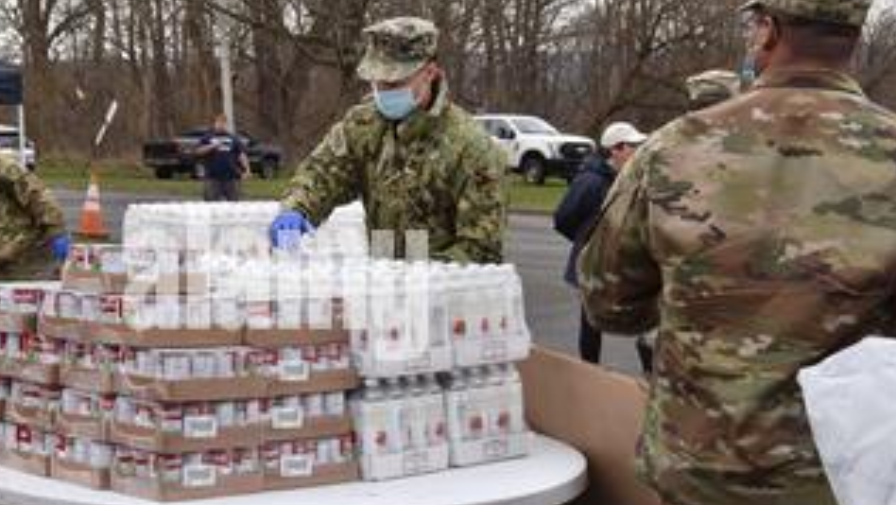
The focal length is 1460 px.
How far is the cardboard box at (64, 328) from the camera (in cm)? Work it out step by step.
Edges: (38, 327), (88, 331)
Physical span ≈ 11.6 cm
Apparent span = √((88 - 38)² + (331 - 327)²) = 50 px
Depth = focal length × physical span / apparent span = 1460 × 11.6 / 50 = 338.7 cm
